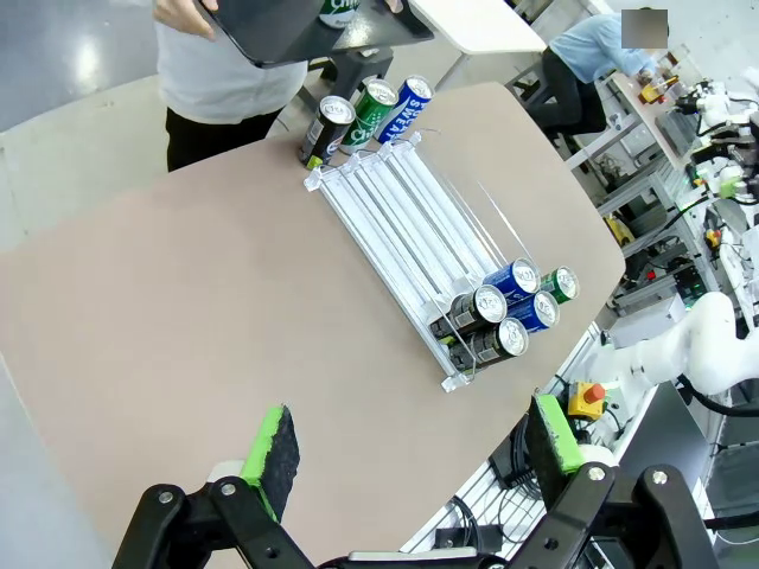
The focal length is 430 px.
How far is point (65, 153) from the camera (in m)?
1.233
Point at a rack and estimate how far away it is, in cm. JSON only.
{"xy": [412, 224], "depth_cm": 68.4}
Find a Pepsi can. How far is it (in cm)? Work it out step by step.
Pixel: (517, 279)
Edges: (506, 267), (524, 298)
Span in pixels = √((524 - 506)² + (298 - 267)²) = 36 px
True span ≈ 4.8 cm
Depth = focal length × true span / span in pixels = 430 × 4.8 / 36 = 57.3 cm
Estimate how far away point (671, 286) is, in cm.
207.4
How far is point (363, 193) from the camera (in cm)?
66.1
